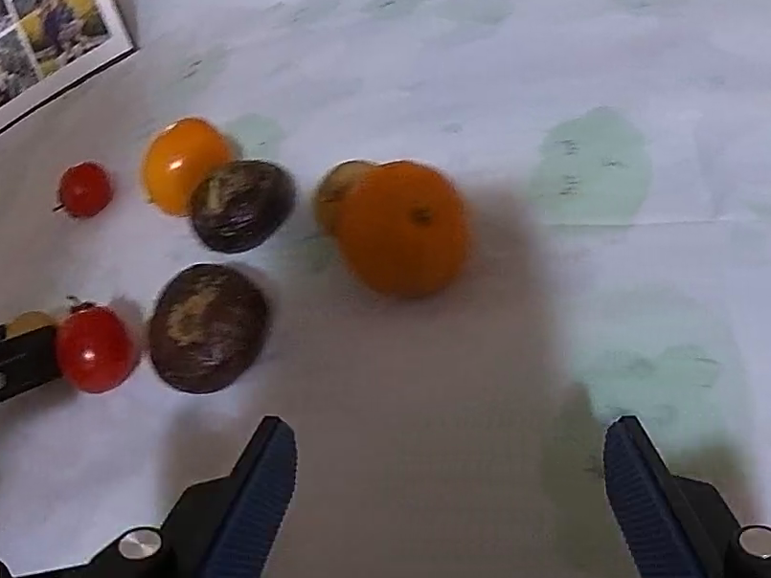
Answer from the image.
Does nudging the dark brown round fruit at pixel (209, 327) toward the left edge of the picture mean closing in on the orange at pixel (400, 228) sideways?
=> no
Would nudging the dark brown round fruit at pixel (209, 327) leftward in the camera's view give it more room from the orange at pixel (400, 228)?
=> yes
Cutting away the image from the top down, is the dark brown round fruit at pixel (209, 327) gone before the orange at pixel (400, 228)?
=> no
